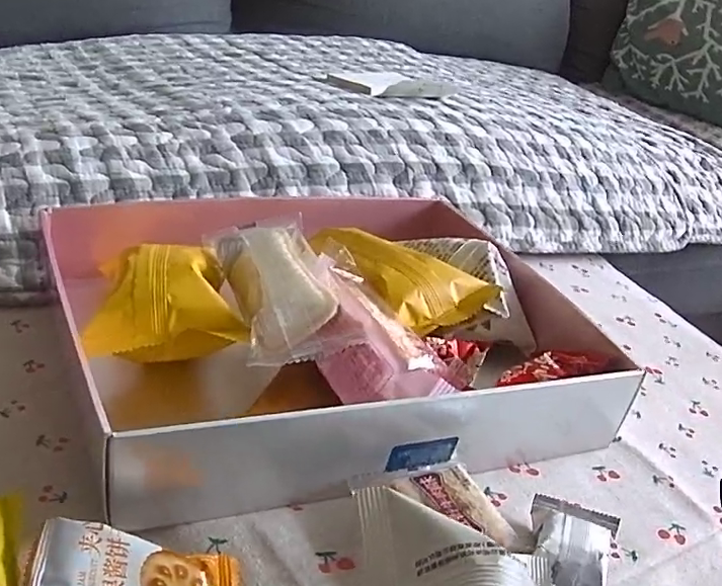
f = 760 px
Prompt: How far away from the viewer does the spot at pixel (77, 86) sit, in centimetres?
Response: About 63.5 centimetres.

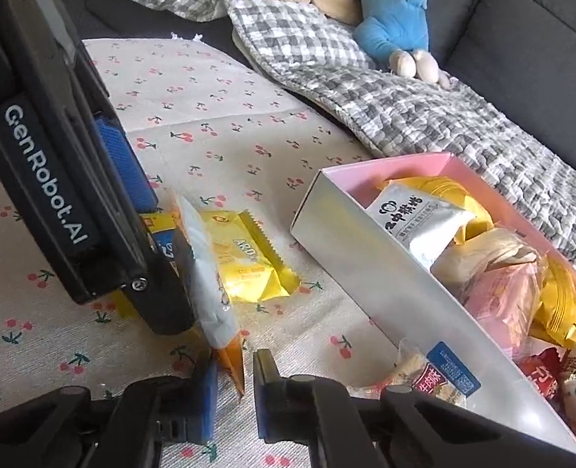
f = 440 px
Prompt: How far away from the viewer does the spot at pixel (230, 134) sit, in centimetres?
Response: About 34.9 centimetres.

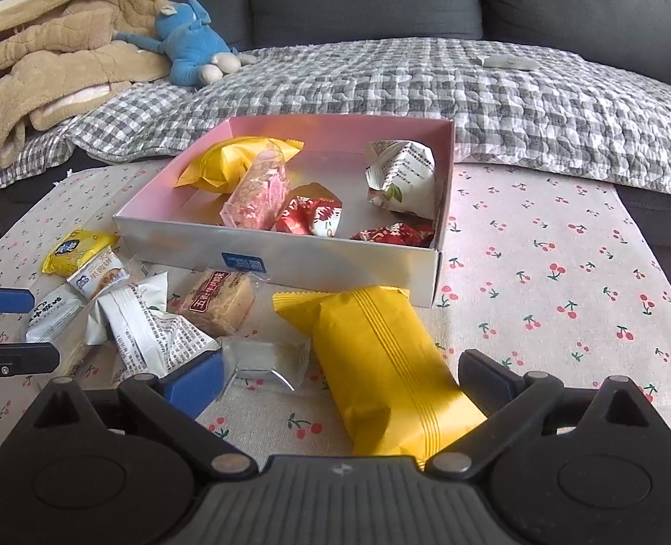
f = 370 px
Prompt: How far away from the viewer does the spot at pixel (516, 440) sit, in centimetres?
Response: About 6.2 centimetres.

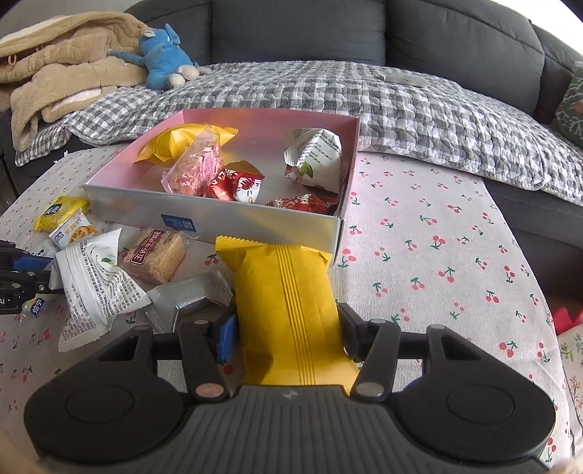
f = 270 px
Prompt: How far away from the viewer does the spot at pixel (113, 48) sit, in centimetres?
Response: About 63.9 centimetres.

